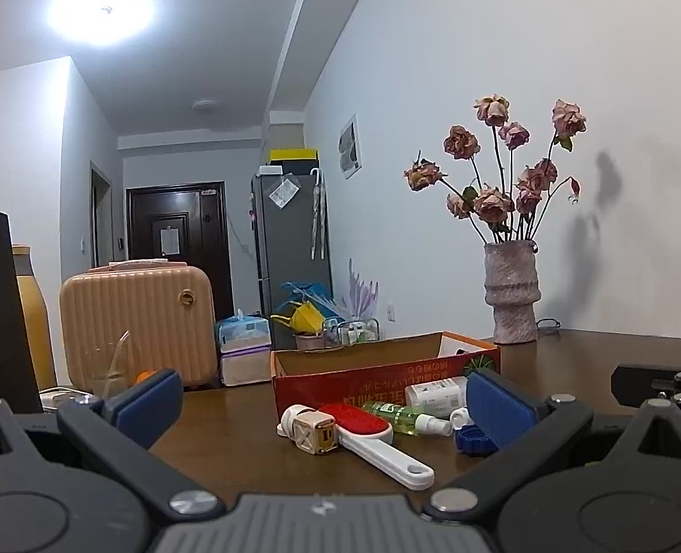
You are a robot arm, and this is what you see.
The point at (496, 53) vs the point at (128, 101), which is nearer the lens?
point at (496, 53)
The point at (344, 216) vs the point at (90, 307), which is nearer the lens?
point at (90, 307)
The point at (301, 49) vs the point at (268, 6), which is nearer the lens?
point at (268, 6)
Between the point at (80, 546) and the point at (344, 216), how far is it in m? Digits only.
2.98
